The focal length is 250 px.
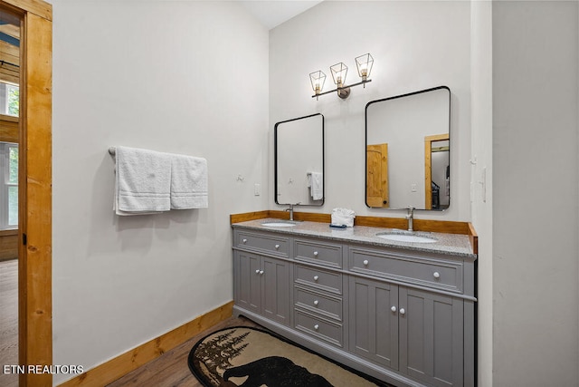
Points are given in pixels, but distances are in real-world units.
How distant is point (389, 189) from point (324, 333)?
1.22 m

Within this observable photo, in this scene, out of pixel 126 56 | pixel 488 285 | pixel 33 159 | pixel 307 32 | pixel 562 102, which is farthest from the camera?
pixel 307 32

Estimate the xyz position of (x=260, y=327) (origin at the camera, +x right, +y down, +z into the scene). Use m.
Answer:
(-0.25, 1.16, 2.19)

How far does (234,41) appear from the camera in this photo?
2.45 metres

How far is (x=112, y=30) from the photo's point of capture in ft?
5.28

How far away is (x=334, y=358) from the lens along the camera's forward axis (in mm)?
1753

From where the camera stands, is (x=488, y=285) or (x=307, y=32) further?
(x=307, y=32)

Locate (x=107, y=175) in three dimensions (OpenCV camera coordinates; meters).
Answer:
(-1.14, -0.11, 1.58)

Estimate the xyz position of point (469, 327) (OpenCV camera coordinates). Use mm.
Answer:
(926, 690, 1305)

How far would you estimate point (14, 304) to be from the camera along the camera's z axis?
2.51m

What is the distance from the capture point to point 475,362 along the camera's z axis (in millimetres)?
1358

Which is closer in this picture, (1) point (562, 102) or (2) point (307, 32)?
(1) point (562, 102)

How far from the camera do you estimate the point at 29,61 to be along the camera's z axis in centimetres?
127

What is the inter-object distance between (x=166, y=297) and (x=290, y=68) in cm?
243

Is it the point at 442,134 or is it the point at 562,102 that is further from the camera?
the point at 442,134

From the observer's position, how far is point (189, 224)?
6.77 ft

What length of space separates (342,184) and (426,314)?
3.99 ft

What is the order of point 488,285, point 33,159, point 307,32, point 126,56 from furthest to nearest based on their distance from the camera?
point 307,32, point 126,56, point 33,159, point 488,285

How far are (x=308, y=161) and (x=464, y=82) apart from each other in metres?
1.38

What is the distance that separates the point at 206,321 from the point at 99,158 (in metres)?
1.52

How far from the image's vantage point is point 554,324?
60 centimetres

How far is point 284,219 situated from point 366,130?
120 cm

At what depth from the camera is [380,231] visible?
1.99 metres
